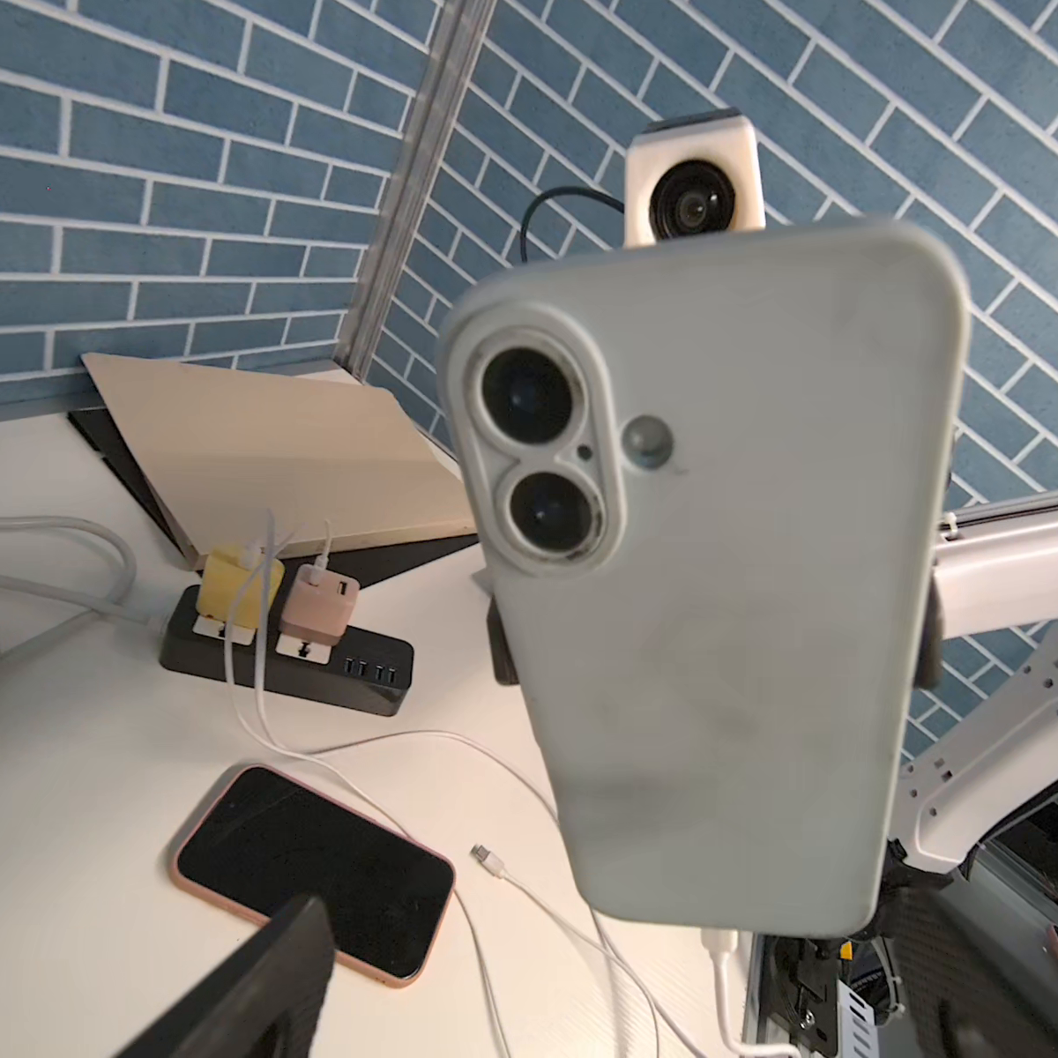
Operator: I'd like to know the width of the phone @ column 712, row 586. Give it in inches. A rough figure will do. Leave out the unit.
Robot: 3
